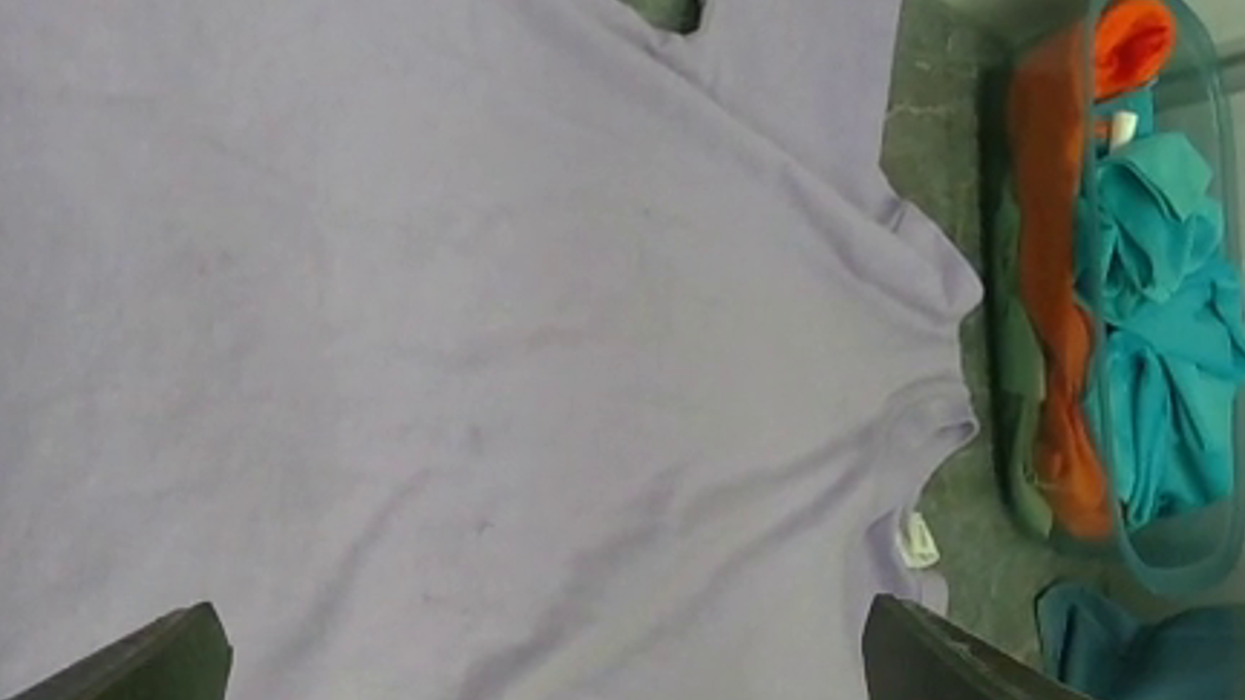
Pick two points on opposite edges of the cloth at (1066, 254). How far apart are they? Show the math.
Real size ≈ 25.3 cm
Opposite edges: (1037, 485), (1096, 28)
Apparent size = √((1096 − 1037)² + (485 − 28)²) = 461 px
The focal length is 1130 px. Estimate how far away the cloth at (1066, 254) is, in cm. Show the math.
Depth = focal length × real size / apparent size = 1130 × 25.3 / 461 = 62.0 cm
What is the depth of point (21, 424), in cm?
28.4
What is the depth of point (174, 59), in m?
0.315
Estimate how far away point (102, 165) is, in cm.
30.1
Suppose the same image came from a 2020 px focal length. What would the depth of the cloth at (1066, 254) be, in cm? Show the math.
Depth = focal length × real size / apparent size = 2020 × 25.3 / 461 = 110.9 cm
